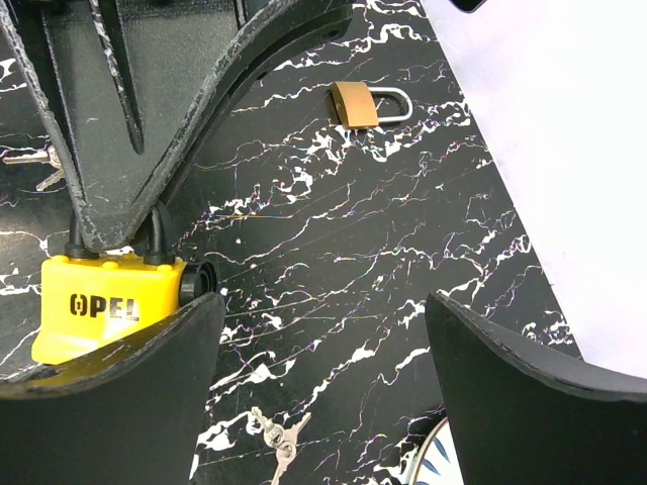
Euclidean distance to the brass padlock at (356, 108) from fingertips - 35 cm
